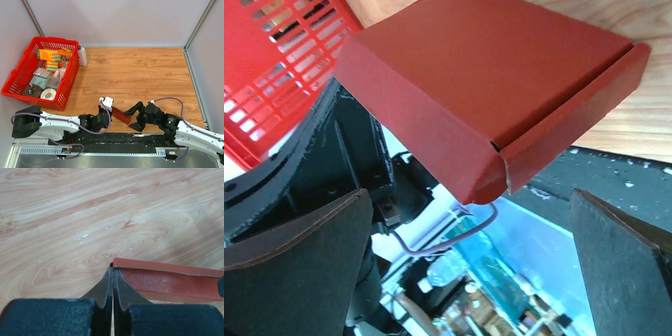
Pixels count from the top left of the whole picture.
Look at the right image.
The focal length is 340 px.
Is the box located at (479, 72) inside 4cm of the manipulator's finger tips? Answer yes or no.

no

